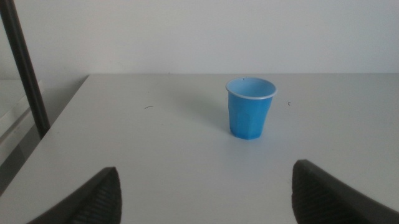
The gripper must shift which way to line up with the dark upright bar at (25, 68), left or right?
Left
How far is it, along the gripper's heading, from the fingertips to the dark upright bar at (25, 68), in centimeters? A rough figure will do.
Approx. 29 centimeters
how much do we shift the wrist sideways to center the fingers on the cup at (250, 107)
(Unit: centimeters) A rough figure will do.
6 centimeters right
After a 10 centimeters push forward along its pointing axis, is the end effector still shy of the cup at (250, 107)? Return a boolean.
True
